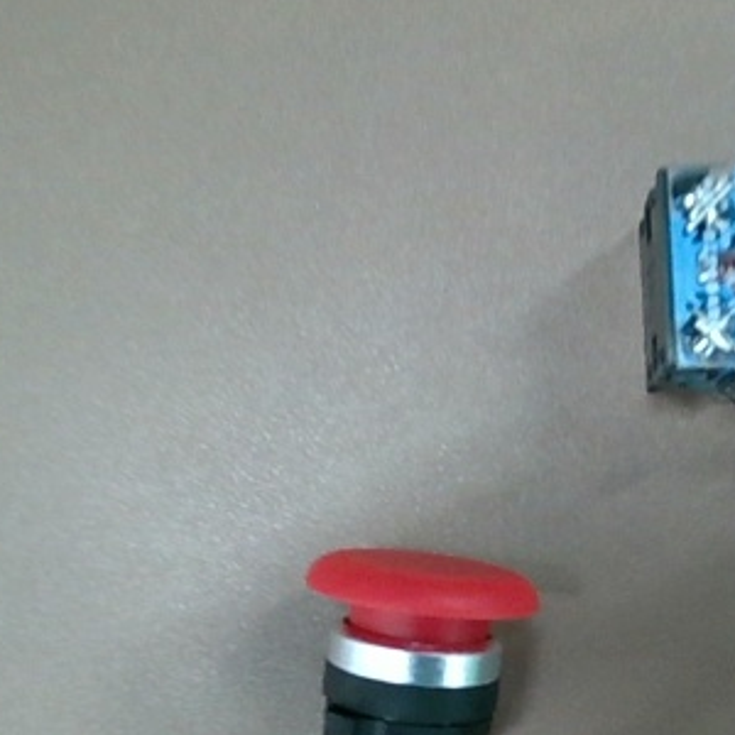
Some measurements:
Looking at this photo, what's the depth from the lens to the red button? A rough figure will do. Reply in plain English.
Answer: It's 6 in away.
